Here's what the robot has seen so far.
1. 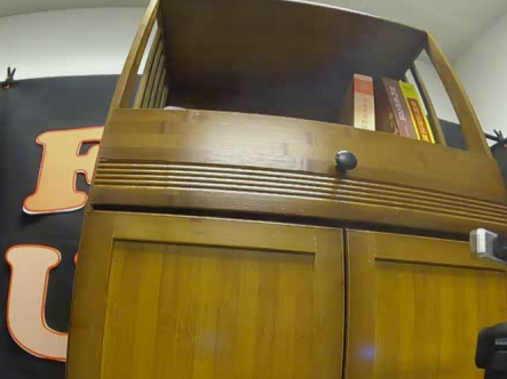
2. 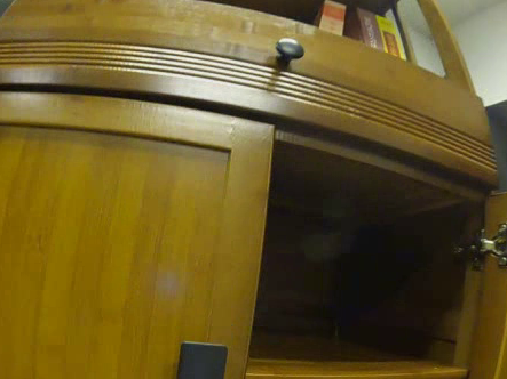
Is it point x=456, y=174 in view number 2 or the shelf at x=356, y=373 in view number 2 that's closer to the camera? The shelf at x=356, y=373 in view number 2 is in front.
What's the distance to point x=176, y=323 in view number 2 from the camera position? Looks like 23.1 cm.
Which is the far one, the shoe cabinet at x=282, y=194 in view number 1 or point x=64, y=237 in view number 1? Farther: point x=64, y=237 in view number 1
